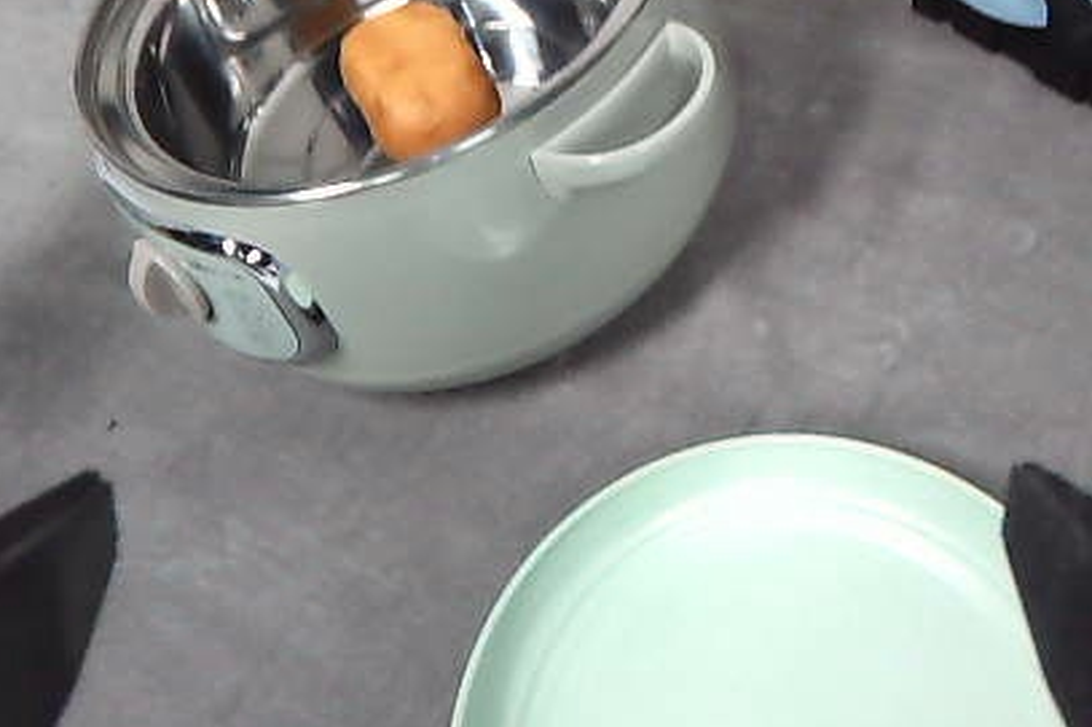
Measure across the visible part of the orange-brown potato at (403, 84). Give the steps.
True size ≈ 5.0 cm
Endpoints: (361, 108), (471, 47)
Size in the image = √((471 − 361)² + (108 − 47)²) = 126 px
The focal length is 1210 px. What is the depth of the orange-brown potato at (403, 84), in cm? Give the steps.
Distance from the camera = focal length × true size ÷ size in the image = 1210 × 5.0 ÷ 126 = 48.0 cm
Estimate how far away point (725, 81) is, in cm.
44.4
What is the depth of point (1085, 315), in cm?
43.8
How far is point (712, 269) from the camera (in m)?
0.495
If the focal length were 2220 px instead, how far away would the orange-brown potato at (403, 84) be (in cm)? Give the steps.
Distance from the camera = focal length × true size ÷ size in the image = 2220 × 5.0 ÷ 126 = 88.1 cm
